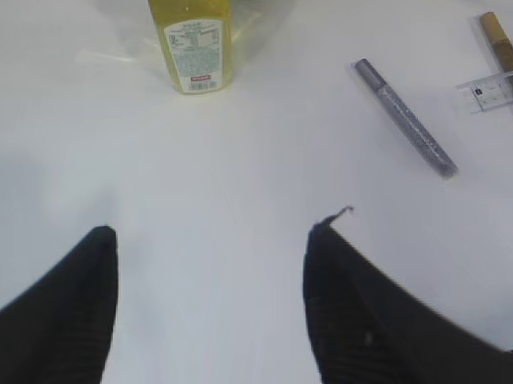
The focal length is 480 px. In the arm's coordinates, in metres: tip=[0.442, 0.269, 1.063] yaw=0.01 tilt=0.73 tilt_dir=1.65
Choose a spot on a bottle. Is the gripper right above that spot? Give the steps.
Bottle: at (188, 4)
Where the gripper would land: (229, 298)
Gap right in the picture: about -0.023 m
Gap up in the picture: about 0.187 m
Picture right, in the arm's axes = (cos(yaw), sin(yaw)) = (cos(0.01), sin(0.01)) = (1.000, 0.010)
Picture up, in the arm's axes = (-sin(yaw), cos(yaw)) = (-0.010, 1.000)
Move = gap right * picture right + gap up * picture up = -0.023 * (1.000, 0.010) + 0.187 * (-0.010, 1.000) = (-0.025, 0.187) m
Target = tip + move = (0.442, 0.269) + (-0.025, 0.187) = (0.417, 0.456) m
Length of the move = sqrt((-0.025)^2 + 0.187^2) = 0.189 m
Lined up (within 0.02 m)? 0.189 >= 0.02, so no
